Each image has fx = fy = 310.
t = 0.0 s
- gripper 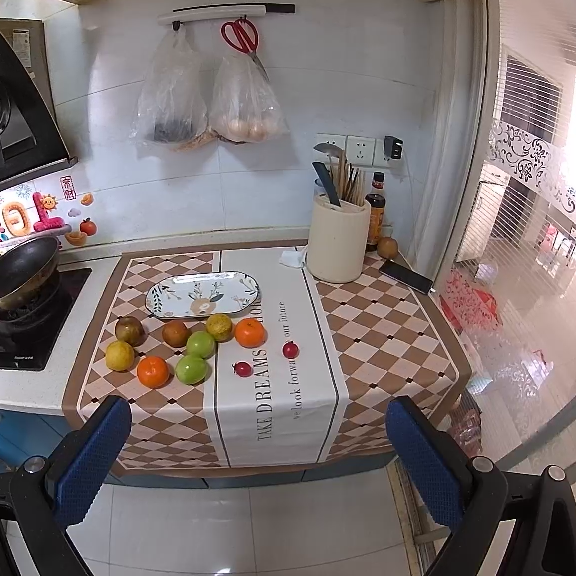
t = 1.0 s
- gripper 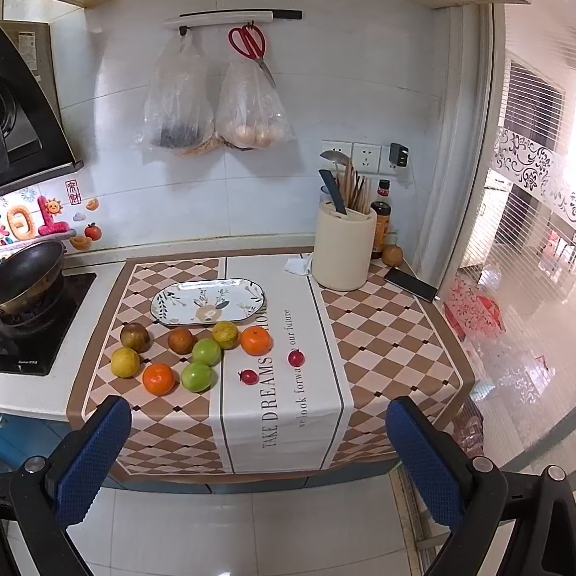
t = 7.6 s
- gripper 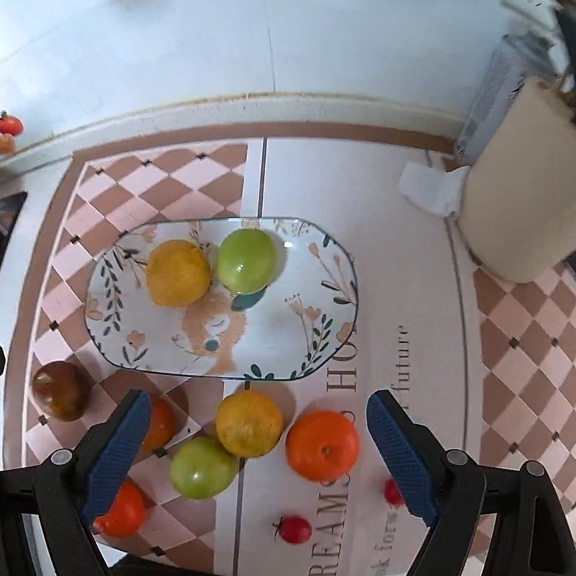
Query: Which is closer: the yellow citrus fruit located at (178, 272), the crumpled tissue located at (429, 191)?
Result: the yellow citrus fruit
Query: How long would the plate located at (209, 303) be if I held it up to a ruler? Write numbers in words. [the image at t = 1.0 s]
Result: twenty-eight centimetres
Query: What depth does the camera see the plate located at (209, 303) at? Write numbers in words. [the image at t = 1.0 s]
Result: seventy-six centimetres
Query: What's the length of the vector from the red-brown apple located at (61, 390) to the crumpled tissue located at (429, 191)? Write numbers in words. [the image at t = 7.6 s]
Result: forty-six centimetres
